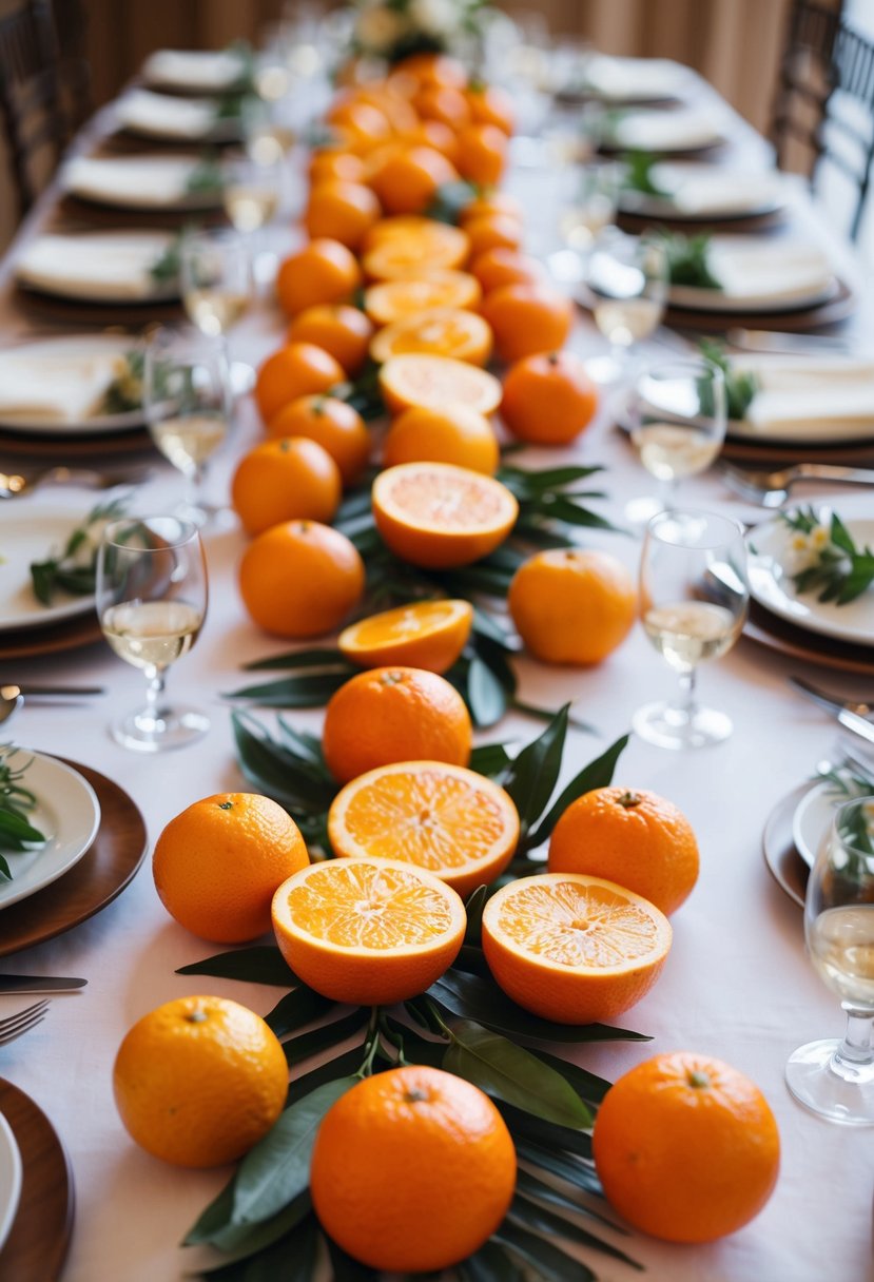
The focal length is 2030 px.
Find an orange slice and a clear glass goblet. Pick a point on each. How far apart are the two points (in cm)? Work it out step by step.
Orange slice: pixel (368, 930), depth: about 99.9 cm
Clear glass goblet: pixel (691, 617), depth: about 123.5 cm
Difference in the image plane: about 24.5 cm
Depth difference = 123.5 - 99.9 = 23.6 cm
Straight-line distance = sqrt(difference in the image plane^2 + depth difference^2) = sqrt(24.5^2 + 23.6^2) = 34.0 cm
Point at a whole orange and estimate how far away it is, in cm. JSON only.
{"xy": [413, 1169], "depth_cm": 87.9}
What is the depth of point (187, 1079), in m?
0.926
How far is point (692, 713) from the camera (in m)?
1.264
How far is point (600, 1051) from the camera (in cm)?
100.3
